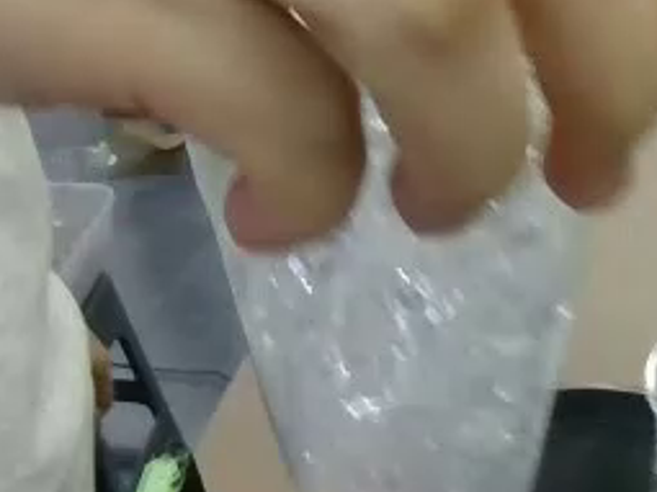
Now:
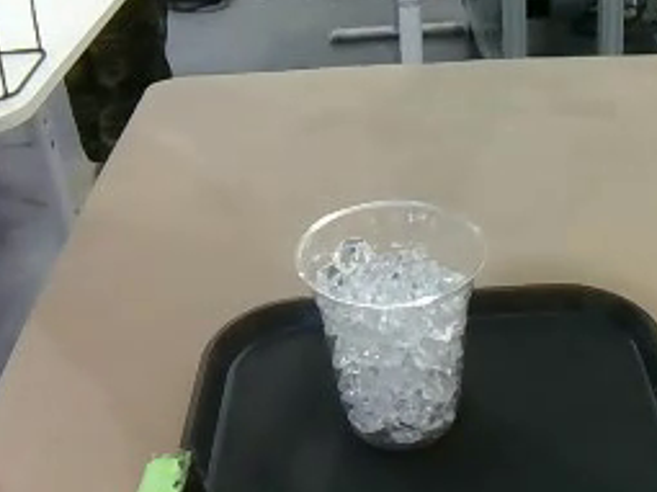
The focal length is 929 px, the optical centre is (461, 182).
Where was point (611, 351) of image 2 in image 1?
out of view
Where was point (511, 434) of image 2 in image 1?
out of view
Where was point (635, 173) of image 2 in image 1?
out of view
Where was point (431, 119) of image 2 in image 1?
out of view
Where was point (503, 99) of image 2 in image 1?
out of view
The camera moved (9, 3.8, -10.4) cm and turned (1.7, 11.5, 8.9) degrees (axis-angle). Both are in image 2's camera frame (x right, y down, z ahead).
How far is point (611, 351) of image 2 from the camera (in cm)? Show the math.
Same point in image 1: out of view, so can't triangulate
Estimated depth ≈ 53.5 cm
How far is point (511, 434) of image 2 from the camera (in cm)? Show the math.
Same point in image 1: out of view, so can't triangulate
Estimated depth ≈ 47.7 cm
